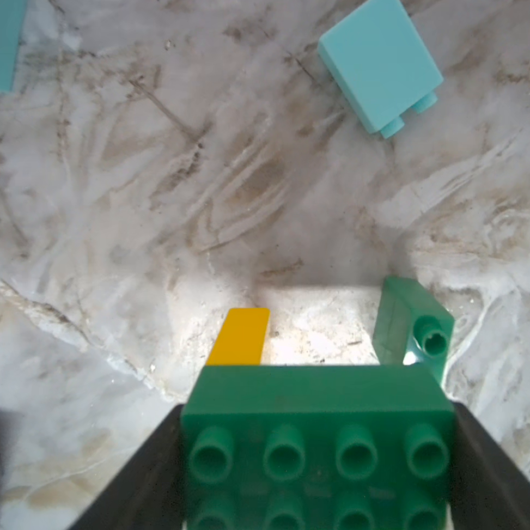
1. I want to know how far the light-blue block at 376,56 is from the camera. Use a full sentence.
The z-distance from the camera to the light-blue block at 376,56 is 0.135 m.
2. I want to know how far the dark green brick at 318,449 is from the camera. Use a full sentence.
The z-distance from the camera to the dark green brick at 318,449 is 0.078 m.
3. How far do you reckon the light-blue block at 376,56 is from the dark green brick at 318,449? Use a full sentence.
The segment joining the light-blue block at 376,56 and the dark green brick at 318,449 has a length of 0.118 m.
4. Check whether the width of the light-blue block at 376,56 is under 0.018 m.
no
